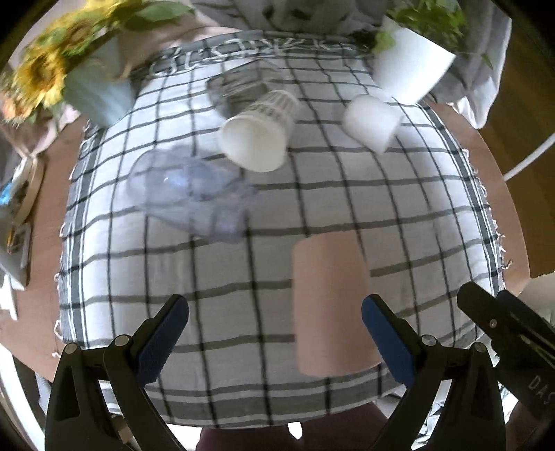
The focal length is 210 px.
Give a pixel on a white cup, and its distance along the optical axis in inches.
(371, 120), 8 in

Report the depth difference of the spot at (193, 171) with respect to the pink cup at (330, 305). Round it.
~1 in

Not the pixel distance, the real one: how far is the spot at (366, 200) from the spot at (380, 248)? Round it.
~2 in

